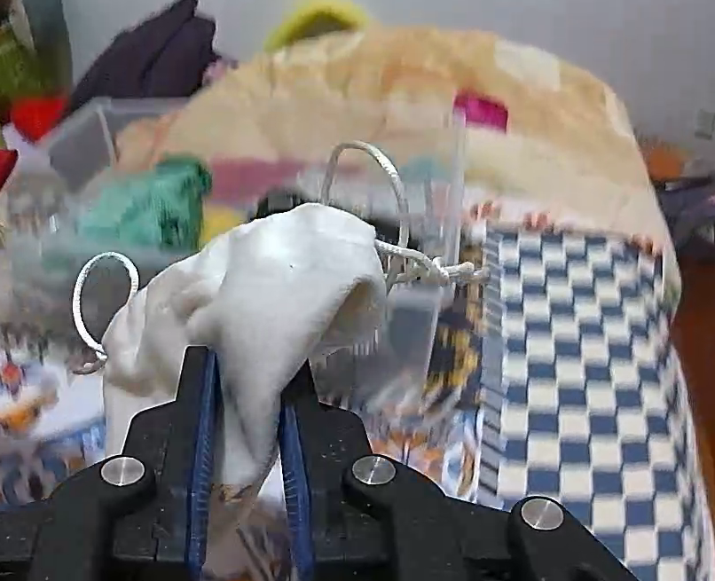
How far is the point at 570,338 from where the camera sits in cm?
27.1

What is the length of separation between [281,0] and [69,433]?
154.6 centimetres

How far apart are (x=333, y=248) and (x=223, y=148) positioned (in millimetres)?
689

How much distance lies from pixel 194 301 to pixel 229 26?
5.444ft

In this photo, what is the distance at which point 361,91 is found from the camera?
2.602ft

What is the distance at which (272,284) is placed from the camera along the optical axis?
4.20 inches

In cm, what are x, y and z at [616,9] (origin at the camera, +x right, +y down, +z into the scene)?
(81.5, -77.9, 134.1)

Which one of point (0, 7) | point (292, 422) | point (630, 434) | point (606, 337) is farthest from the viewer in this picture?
point (0, 7)

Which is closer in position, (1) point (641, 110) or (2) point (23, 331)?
(2) point (23, 331)

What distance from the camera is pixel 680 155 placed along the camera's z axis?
1389 millimetres

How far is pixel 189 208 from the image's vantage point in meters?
0.253

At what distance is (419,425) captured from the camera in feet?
0.778

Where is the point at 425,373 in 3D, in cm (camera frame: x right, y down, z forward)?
(2.9, 3.4, 22.4)

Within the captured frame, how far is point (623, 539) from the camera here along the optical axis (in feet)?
0.619

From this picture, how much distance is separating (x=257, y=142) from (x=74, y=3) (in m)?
1.304

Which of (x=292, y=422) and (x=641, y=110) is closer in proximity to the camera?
(x=292, y=422)

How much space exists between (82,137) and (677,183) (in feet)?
4.689

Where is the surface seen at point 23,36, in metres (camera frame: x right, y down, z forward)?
(-1.036, -0.806, 1.371)

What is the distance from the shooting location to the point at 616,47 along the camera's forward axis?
141.9 centimetres

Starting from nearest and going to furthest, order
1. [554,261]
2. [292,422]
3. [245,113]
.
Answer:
[292,422]
[554,261]
[245,113]

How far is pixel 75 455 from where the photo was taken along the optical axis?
21.8cm

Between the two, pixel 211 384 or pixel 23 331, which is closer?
pixel 211 384

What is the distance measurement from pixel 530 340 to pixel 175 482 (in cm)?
22.8
